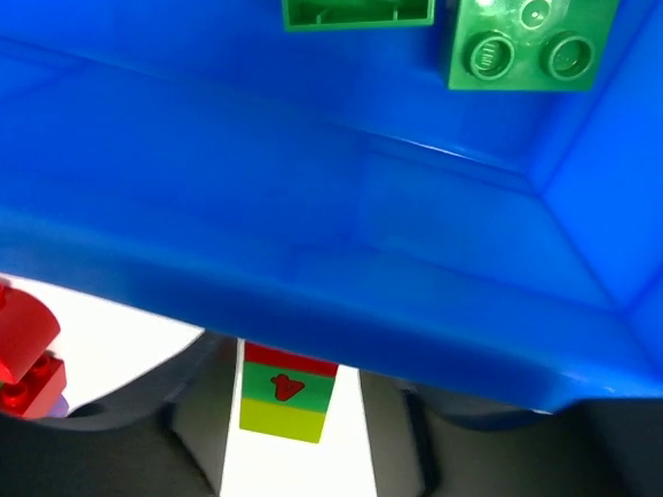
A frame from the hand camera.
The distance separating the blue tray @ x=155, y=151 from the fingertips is 8 centimetres.
